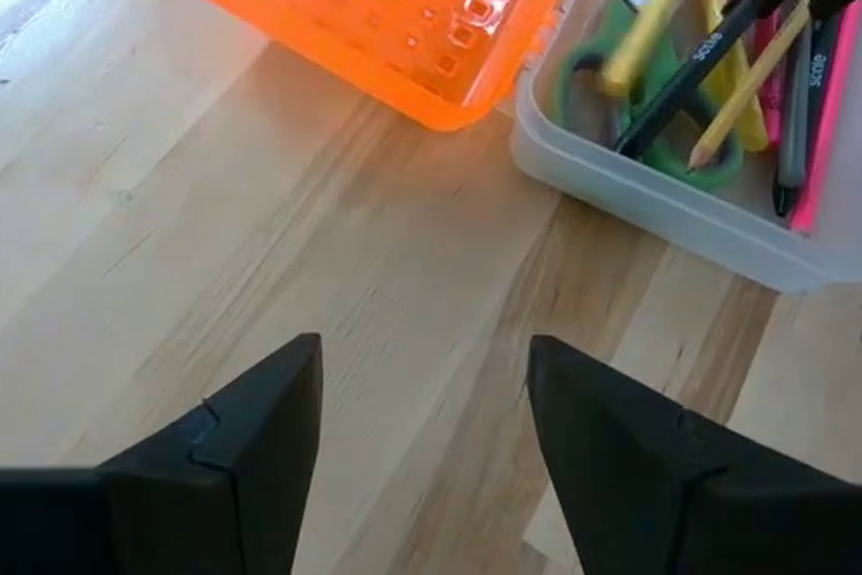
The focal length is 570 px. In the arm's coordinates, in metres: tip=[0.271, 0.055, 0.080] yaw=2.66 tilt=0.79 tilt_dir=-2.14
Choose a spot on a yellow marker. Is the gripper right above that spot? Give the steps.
Yellow marker: pixel (624, 68)
Spot straight below the gripper: (394, 431)
Offset right in the image ≈ 0.090 m
Offset up in the image ≈ 0.134 m
Image right, in the arm's axes = (cos(yaw), sin(yaw)) = (cos(2.66), sin(2.66)) = (-0.886, 0.463)
Image up, in the arm's axes = (-sin(yaw), cos(yaw)) = (-0.463, -0.886)
Move = offset right × image right + offset up × image up = 0.090 × (-0.886, 0.463) + 0.134 × (-0.463, -0.886) = (-0.142, -0.077) m
New position = tip + move = (0.271, 0.055) + (-0.142, -0.077) = (0.129, -0.022) m
Length of the move = √((-0.142)² + (-0.077)²) = 0.162 m
Lined up (within 0.02 m)? 0.162 ≥ 0.02, so no
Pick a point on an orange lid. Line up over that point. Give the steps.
Orange lid: pixel (419, 19)
Spot straight below the gripper: (394, 431)
Offset right in the image ≈ 0.012 m
Offset up in the image ≈ 0.167 m
Image right, in the arm's axes = (cos(yaw), sin(yaw)) = (cos(2.66), sin(2.66)) = (-0.886, 0.463)
Image up, in the arm's axes = (-sin(yaw), cos(yaw)) = (-0.463, -0.886)
Move = offset right × image right + offset up × image up = 0.012 × (-0.886, 0.463) + 0.167 × (-0.463, -0.886) = (-0.088, -0.142) m
New position = tip + move = (0.271, 0.055) + (-0.088, -0.142) = (0.183, -0.087) m
Length of the move = √((-0.088)² + (-0.142)²) = 0.167 m
Lined up before moving (within 0.02 m)? 0.167 ≥ 0.02, so no
